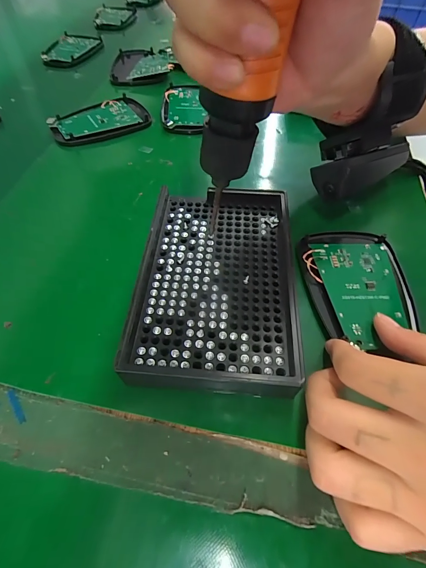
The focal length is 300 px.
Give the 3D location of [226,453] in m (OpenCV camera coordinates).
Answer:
(0.006, 0.080, 0.144)

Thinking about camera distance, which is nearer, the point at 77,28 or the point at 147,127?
the point at 147,127

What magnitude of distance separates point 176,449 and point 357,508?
0.078 metres

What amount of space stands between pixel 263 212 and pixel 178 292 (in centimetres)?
8.8

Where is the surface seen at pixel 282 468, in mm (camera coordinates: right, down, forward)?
(32, 85, 141)

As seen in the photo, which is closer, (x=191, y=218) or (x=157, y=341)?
(x=157, y=341)

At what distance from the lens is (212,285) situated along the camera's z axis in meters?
0.180

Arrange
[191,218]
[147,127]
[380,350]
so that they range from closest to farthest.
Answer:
[380,350]
[191,218]
[147,127]

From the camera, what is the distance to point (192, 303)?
0.173 metres

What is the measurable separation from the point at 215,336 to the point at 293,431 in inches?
2.34

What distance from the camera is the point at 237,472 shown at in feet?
0.458

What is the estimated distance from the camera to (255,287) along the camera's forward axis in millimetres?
180

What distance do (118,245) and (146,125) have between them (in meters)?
0.149

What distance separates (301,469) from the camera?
142mm

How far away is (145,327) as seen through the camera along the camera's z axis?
0.539 feet

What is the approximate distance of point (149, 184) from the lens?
25.7 cm

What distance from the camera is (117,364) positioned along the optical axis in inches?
5.59

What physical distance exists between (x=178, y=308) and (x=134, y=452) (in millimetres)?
74

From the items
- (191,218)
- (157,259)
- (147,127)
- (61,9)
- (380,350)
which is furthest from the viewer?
(61,9)

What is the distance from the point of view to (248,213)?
0.702ft

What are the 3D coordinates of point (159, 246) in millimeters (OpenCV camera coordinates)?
(-36, -25, 196)

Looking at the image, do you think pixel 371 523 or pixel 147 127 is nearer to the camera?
pixel 371 523

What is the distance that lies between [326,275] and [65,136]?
270 millimetres
